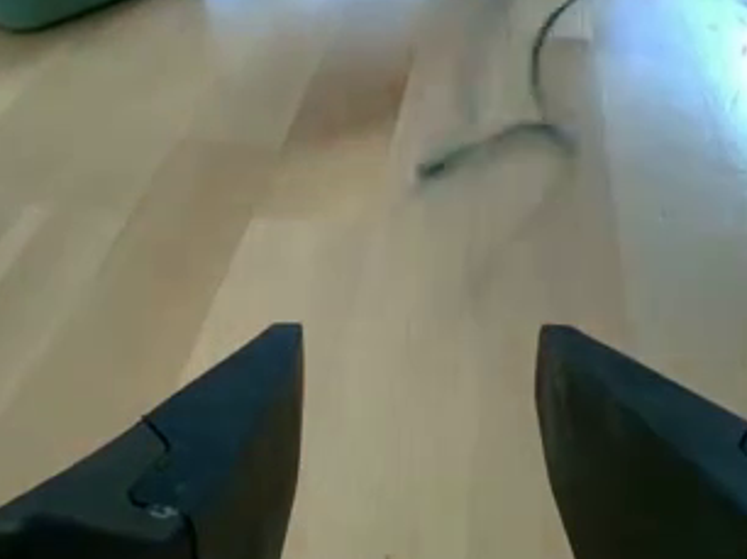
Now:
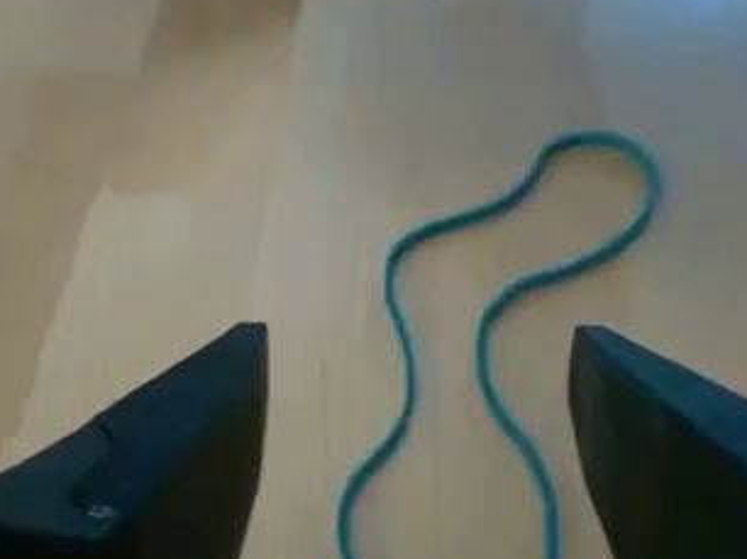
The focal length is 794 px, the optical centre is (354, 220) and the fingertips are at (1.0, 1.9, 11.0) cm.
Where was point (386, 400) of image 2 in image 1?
[449, 402]
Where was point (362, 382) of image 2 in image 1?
[435, 374]
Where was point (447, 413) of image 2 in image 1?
[493, 416]
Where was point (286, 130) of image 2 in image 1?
[387, 191]
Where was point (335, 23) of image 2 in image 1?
[424, 127]
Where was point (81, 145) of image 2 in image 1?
[240, 189]
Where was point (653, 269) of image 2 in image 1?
[645, 306]
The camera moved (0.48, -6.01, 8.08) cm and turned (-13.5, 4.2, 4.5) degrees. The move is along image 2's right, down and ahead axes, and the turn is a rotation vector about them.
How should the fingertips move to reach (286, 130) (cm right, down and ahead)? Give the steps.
Same point in image 1: (387, 191)
Lens distortion: small
With the camera's turn undone = (387, 191) rotated by (13.5, -4.2, -4.5) degrees = (319, -2)
Disparity in y = -2 - 130 = -132 px
Pixels from centre = -2 - 220 = -222 px
Depth = (focal length * move down - pixels from centre * move ahead) / disparity = (794 * (-6.01) - (-222) * 8.08) / (-132) = (-4771.94 - (-1793.76)) / (-132) = -2978.18 / (-132) = 22.6 cm
Right of the camera = (x - centre x) * depth / focal length = (286 - 354) * 22.6 / 794 = -1.9 cm
Down from the camera = (y - centre y) * depth / focal length = (130 - 220) * 22.6 / 794 = -2.6 cm
From the fingertips = (right, down, depth) - fingertips = (-1.9, -2.6, 22.6) - (1.0, 1.9, 11.0) = (-2.9, -4.5, 11.6) cm
Between the fingers? no
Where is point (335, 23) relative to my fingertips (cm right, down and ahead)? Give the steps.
Same point in image 1: (424, 127)
Lens distortion: small
With the camera's turn undone = (424, 127) rotated by (13.5, -4.2, -4.5) degrees = (352, -74)
Disparity in y = -74 - 23 = -97 px
Pixels from centre = -74 - 220 = -294 px
Depth = (focal length * move down - pixels from centre * move ahead) / disparity = (794 * (-6.01) - (-294) * 8.08) / (-97) = (-4771.94 - (-2375.52)) / (-97) = -2396.42 / (-97) = 24.7 cm
Right of the camera = (x - centre x) * depth / focal length = (335 - 354) * 24.7 / 794 = -0.6 cm
Down from the camera = (y - centre y) * depth / focal length = (23 - 220) * 24.7 / 794 = -6.1 cm
From the fingertips = (right, down, depth) - fingertips = (-0.6, -6.1, 24.7) - (1.0, 1.9, 11.0) = (-1.6, -8.0, 13.7) cm
Between the fingers? no
